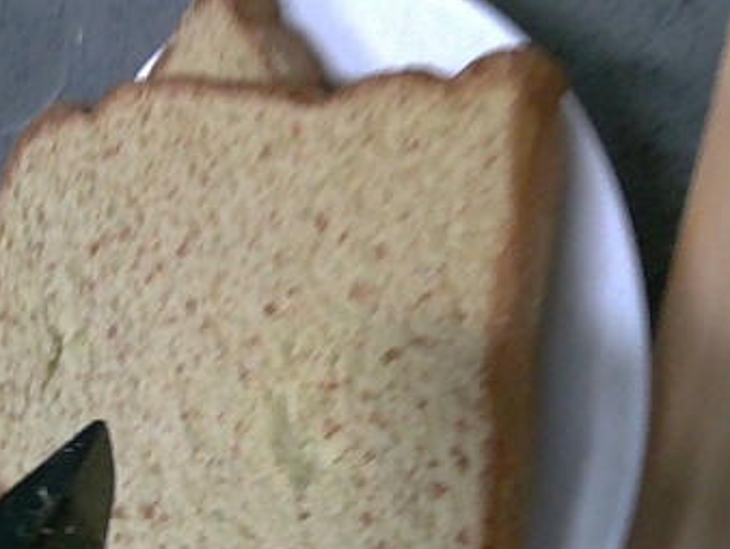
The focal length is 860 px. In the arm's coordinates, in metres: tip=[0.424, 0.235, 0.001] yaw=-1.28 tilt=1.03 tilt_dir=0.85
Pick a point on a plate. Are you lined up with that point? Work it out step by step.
Plate: pixel (601, 310)
Spot straight below the gripper: (623, 465)
Gap right in the picture ≈ 0.000 m
Gap up in the picture ≈ 0.026 m
Picture right, in the arm's axes = (cos(yaw), sin(yaw)) = (cos(-1.28), sin(-1.28)) = (0.287, -0.958)
Picture up, in the arm's axes = (-sin(yaw), cos(yaw)) = (0.958, 0.287)
Move = gap right × picture right + gap up × picture up = 0.000 × (0.287, -0.958) + 0.026 × (0.958, 0.287) = (0.025, 0.007) m
New position = tip + move = (0.424, 0.235) + (0.025, 0.007) = (0.449, 0.242) m
Distance to move = √(0.025² + 0.007²) = 0.026 m
Lined up (within 0.02 m)? 0.026 ≥ 0.02, so no
